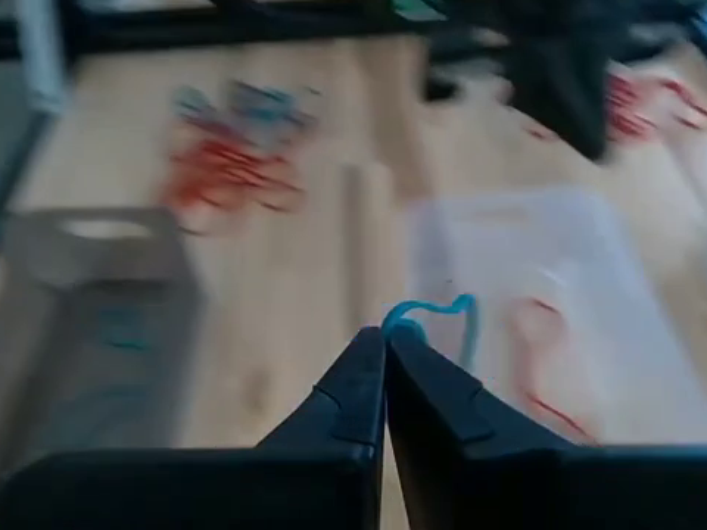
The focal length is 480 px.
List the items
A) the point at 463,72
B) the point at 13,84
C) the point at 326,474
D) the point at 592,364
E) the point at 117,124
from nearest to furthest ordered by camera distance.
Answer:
the point at 326,474 → the point at 463,72 → the point at 592,364 → the point at 117,124 → the point at 13,84

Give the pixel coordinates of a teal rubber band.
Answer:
[430,314]

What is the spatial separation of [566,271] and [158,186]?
1.215ft

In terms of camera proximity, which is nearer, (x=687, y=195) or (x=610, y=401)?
(x=610, y=401)

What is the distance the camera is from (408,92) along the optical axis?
1.706 feet

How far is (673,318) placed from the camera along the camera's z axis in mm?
356

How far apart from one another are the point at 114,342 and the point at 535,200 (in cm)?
36.7

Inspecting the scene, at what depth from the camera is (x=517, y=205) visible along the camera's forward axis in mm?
423

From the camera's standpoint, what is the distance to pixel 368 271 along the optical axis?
1.274ft

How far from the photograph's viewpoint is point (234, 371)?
34.3 centimetres

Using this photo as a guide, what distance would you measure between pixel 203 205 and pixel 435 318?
0.231 metres

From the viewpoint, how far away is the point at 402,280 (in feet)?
1.256

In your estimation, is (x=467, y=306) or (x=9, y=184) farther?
(x=9, y=184)

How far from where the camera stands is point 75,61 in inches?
22.85

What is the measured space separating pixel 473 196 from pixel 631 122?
0.631 ft

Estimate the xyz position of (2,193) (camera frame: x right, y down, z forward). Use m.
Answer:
(-0.341, -0.069, 0.453)

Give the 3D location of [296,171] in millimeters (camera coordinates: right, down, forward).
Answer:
(-54, -89, 456)

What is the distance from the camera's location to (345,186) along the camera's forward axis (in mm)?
443
